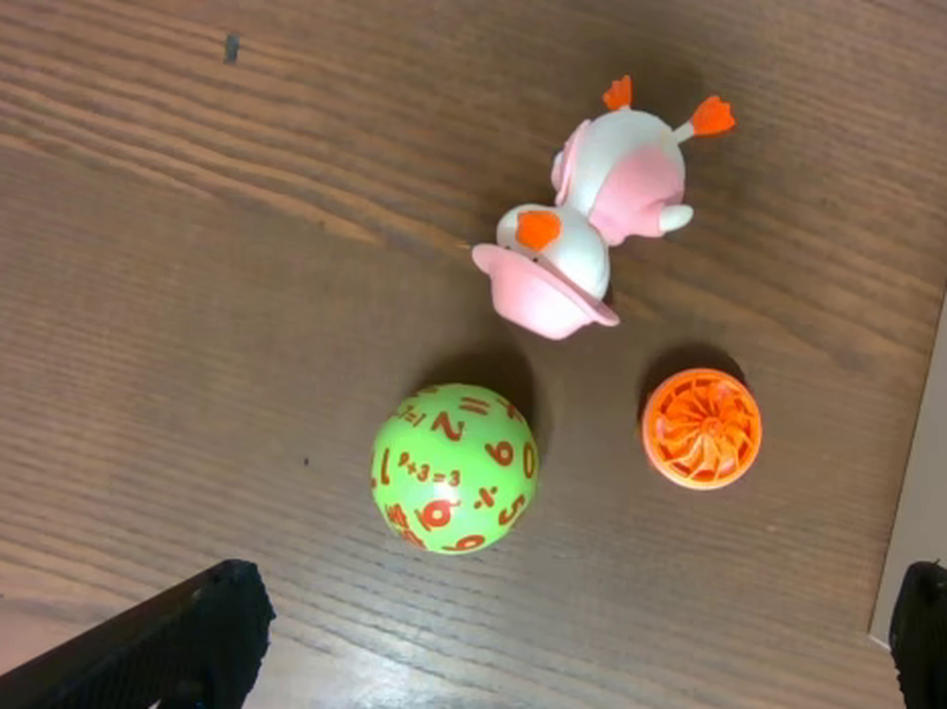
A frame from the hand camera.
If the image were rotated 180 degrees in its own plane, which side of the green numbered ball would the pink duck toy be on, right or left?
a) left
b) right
a) left
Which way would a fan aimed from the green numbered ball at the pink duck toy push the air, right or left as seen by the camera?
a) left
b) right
b) right
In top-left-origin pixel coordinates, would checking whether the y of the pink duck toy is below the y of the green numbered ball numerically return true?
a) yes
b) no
a) yes
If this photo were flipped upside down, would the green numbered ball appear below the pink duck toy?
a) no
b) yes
a) no
